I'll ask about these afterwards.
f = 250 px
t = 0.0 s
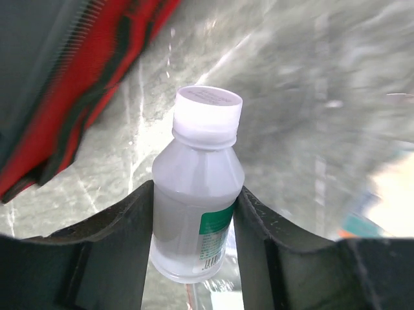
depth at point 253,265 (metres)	0.083
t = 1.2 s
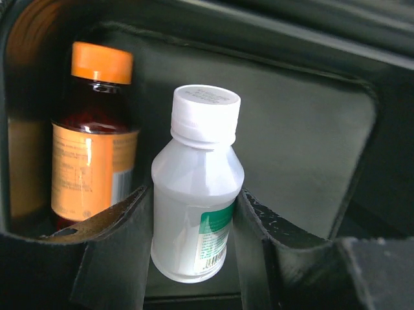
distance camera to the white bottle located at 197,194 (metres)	0.109
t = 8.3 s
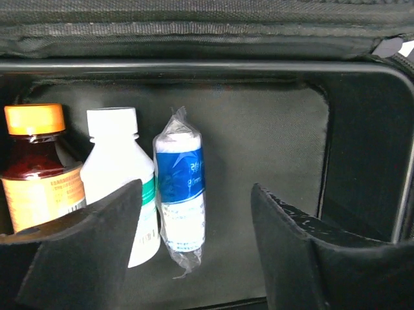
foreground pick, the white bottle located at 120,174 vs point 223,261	white bottle located at 120,174
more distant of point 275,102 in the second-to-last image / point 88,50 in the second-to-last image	point 275,102 in the second-to-last image
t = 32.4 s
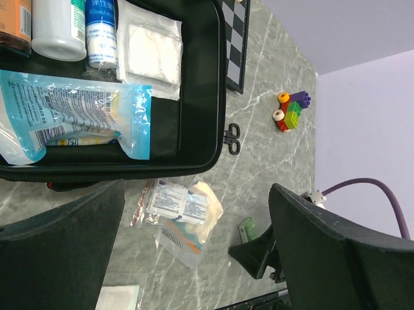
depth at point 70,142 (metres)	0.260
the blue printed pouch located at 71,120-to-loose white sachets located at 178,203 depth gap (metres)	0.130
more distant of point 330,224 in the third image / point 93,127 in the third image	point 330,224 in the third image
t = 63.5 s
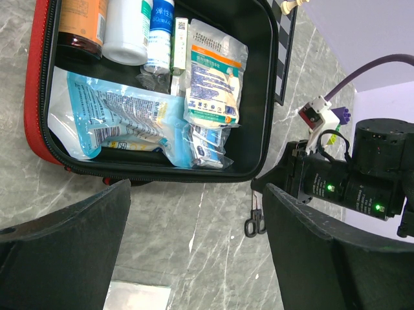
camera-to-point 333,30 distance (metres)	0.675
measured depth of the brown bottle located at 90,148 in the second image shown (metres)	0.121
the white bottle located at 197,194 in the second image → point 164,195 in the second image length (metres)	0.016
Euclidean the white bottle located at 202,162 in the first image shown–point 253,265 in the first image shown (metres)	0.047
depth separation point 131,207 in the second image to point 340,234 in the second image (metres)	0.133
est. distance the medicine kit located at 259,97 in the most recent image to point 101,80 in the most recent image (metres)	0.193
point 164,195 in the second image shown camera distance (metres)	0.115
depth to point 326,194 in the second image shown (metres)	0.231
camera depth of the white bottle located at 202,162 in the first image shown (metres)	0.111
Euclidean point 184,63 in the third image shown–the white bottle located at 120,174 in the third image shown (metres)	0.075
